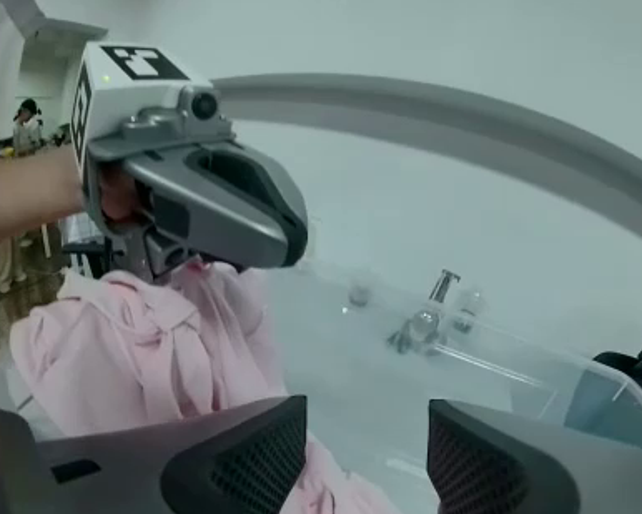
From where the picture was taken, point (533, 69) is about 42 cm away.
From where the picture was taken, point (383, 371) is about 60 cm away.
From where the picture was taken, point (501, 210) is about 65 cm away.
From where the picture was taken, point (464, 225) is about 72 cm away.
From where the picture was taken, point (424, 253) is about 81 cm away.
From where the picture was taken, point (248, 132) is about 115 cm away.
